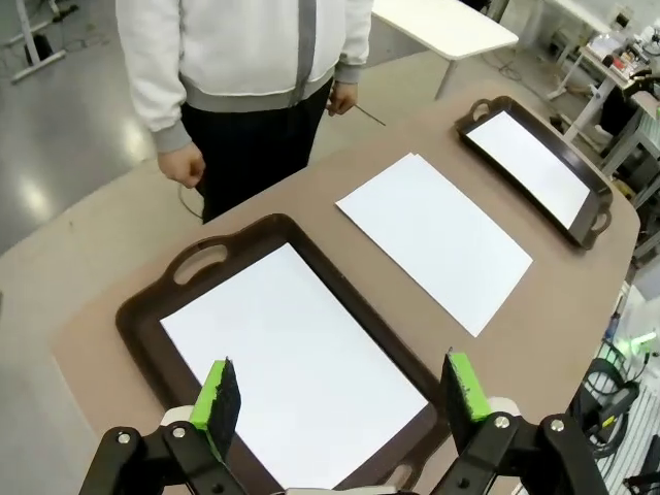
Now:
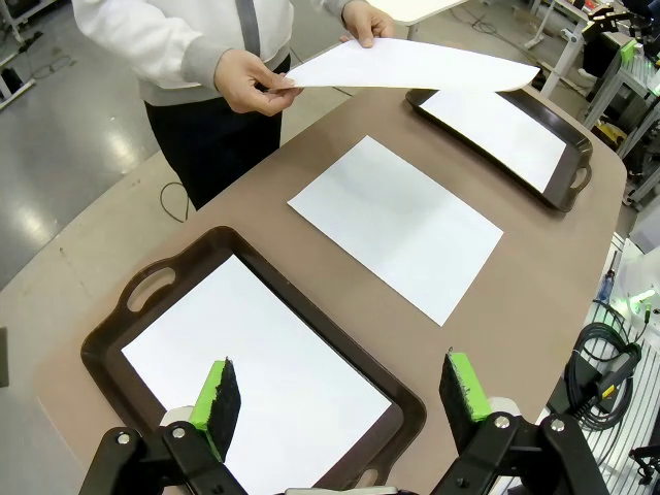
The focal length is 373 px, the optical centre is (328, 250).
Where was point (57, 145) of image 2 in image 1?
[80, 121]
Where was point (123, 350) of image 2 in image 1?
[162, 320]
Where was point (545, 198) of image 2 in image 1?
[570, 235]
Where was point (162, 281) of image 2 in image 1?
[212, 257]
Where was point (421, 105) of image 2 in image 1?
[467, 134]
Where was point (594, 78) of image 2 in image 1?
[610, 136]
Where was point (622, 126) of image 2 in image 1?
[631, 184]
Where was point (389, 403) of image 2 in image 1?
[425, 403]
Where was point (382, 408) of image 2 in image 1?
[418, 408]
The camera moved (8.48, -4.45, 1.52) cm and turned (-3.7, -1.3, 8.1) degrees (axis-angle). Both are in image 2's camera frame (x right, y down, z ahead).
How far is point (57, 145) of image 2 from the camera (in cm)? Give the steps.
Match in image 1: (80, 121)
Lens distortion: too large to triangulate
Estimated depth ≈ 172.1 cm
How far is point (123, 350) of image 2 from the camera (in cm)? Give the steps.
Match in image 1: (162, 320)
Lens distortion: too large to triangulate
Estimated depth ≈ 44.4 cm
